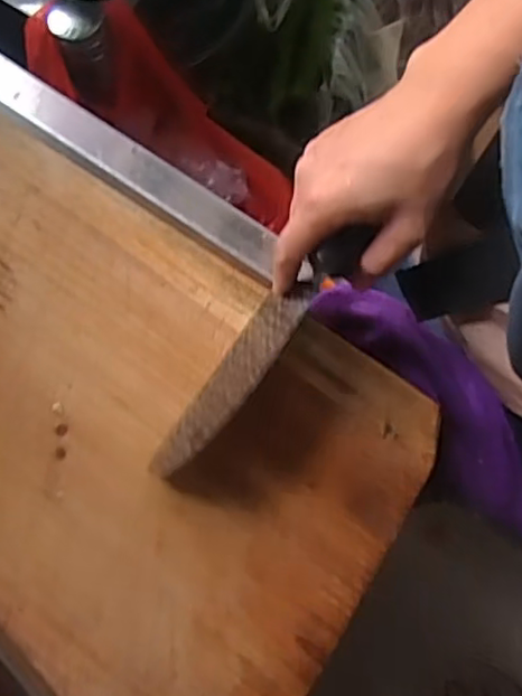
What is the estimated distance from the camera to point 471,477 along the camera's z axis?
48.4 centimetres

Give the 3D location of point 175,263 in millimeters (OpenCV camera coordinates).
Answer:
(-54, -55, 454)

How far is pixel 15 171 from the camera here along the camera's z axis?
1.475 ft

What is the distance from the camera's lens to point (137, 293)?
0.45 m

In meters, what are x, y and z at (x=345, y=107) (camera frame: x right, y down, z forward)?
(0.102, -0.289, 0.838)

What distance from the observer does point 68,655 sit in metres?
0.44

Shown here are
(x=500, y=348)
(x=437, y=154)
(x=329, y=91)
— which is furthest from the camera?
(x=329, y=91)

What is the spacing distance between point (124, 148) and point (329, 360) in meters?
0.20

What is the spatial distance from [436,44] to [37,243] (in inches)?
10.46

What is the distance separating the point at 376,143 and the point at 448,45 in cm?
6.0

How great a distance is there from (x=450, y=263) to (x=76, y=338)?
0.23 metres

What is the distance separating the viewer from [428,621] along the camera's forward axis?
2.237 feet

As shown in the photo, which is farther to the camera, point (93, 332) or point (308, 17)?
point (308, 17)

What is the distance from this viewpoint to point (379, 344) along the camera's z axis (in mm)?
475

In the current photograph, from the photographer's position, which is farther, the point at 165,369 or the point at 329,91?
the point at 329,91

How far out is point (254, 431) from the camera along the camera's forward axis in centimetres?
44.9

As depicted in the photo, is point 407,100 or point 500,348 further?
point 500,348

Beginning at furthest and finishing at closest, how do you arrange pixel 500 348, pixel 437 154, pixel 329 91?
pixel 329 91
pixel 500 348
pixel 437 154

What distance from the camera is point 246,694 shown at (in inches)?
17.44

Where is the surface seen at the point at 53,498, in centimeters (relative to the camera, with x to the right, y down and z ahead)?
(-12.2, 8.4, 44.2)

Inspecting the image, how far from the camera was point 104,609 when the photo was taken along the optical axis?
1.446 ft

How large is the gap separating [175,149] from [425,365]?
318 millimetres

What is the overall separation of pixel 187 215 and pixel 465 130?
0.667ft
